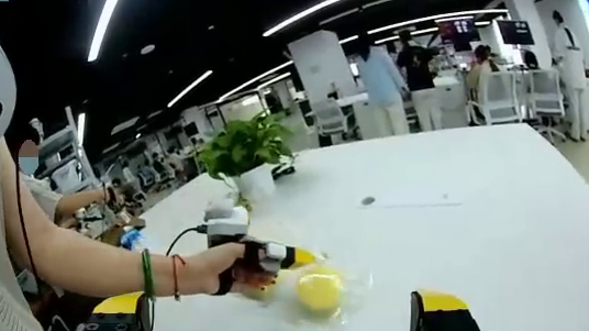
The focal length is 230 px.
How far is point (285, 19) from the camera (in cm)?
351.3
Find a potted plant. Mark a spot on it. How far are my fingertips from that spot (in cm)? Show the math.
Where the fingertips would meet: at (298, 289), depth ≈ 12.8 cm
Potted plant: at (242, 153), depth ≈ 76.0 cm
Forward = object depth - fingertip depth = 76.0 - 12.8 = 63.2 cm
Right of the fingertips ≈ -13.6 cm
Down from the fingertips ≈ -19.2 cm
Total distance = √(forward² + right² + down²) = √(63.2² + (-13.6)² + (-19.2)²) = 67.4 cm
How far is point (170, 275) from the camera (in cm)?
27.2
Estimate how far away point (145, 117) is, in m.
5.068
